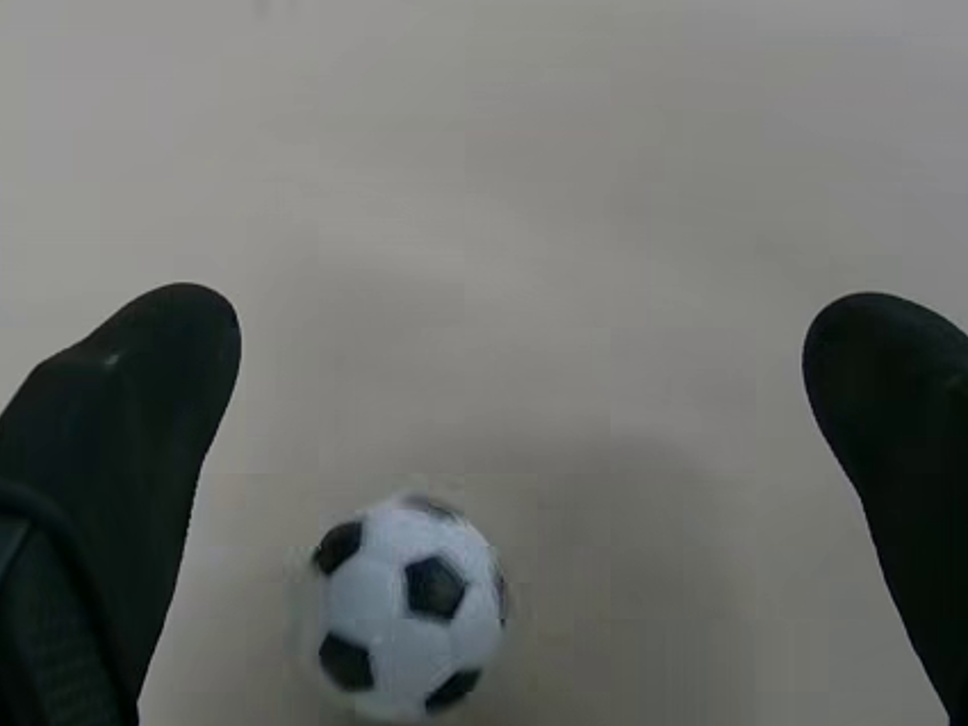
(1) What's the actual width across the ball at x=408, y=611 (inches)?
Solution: 1 in
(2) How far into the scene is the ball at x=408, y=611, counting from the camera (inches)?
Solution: 4 in
